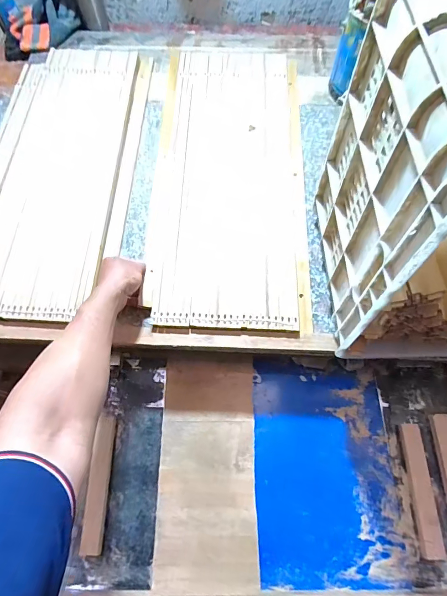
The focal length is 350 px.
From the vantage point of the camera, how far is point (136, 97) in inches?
32.77

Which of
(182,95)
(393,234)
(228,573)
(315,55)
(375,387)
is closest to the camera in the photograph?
(393,234)

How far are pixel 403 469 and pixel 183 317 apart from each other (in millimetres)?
465

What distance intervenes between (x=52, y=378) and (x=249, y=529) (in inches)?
17.04

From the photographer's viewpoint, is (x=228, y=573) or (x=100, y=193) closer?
(x=228, y=573)

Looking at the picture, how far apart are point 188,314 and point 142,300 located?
0.087m

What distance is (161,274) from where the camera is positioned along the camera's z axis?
63.3 cm

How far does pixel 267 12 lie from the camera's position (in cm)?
94.6

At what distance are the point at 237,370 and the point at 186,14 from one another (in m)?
0.949

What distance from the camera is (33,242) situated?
657mm

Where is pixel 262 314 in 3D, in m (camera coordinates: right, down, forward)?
(0.066, 0.029, 0.602)

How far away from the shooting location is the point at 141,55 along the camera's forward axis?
34.24 inches

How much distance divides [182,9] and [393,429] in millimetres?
1133

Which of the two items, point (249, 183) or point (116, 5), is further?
point (116, 5)

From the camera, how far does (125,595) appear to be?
53.3cm

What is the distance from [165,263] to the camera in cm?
64.1

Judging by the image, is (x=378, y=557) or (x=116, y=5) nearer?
(x=378, y=557)

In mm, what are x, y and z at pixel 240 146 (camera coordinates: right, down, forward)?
(35, -319, 743)

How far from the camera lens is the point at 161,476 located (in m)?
0.614

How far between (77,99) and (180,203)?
39.0 centimetres

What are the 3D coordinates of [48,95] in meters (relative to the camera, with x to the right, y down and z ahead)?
(-0.402, -0.467, 0.816)

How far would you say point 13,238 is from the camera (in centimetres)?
65.8

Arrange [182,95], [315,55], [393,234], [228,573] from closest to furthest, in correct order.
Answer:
[393,234] → [228,573] → [182,95] → [315,55]
